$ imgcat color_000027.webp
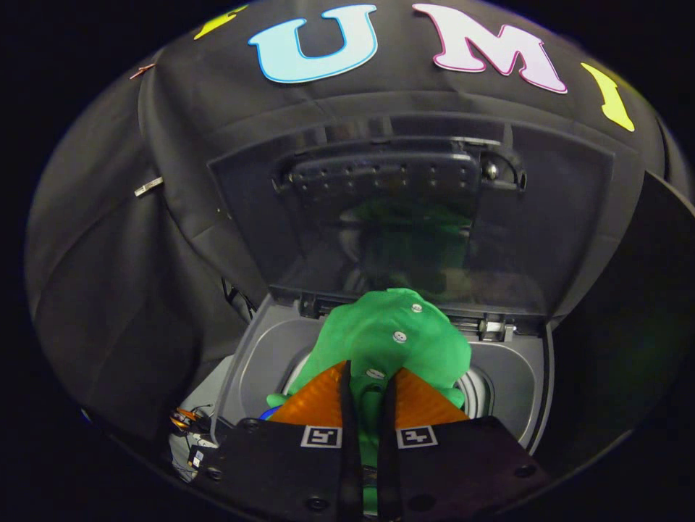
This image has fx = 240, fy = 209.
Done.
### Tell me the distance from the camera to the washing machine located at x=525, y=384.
17.4 centimeters

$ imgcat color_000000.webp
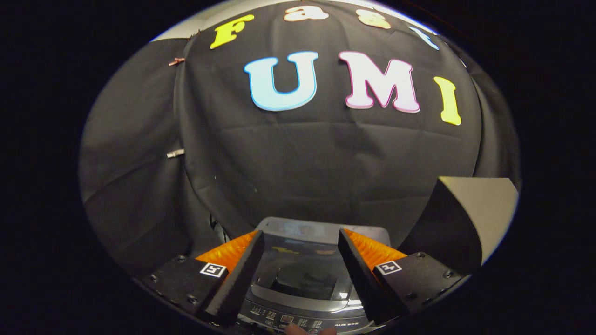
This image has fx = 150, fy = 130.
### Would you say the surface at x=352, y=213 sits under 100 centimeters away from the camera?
yes

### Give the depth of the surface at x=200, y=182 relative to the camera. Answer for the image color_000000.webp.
76.3 centimeters

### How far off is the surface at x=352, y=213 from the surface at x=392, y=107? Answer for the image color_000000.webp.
59.3 centimeters

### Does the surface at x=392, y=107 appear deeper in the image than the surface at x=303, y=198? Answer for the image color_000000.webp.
no

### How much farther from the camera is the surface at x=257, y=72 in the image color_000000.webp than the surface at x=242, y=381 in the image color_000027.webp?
24.5 centimeters

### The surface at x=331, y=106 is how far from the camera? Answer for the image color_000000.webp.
53.3 centimeters

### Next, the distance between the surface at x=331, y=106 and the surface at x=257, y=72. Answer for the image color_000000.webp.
37.2 centimeters

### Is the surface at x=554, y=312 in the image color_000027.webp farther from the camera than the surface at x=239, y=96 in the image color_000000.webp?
no

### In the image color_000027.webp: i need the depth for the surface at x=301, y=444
5.4 centimeters

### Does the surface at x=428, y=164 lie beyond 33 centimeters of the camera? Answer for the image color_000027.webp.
no

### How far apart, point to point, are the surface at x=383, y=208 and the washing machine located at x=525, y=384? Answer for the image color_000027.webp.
26.6 centimeters

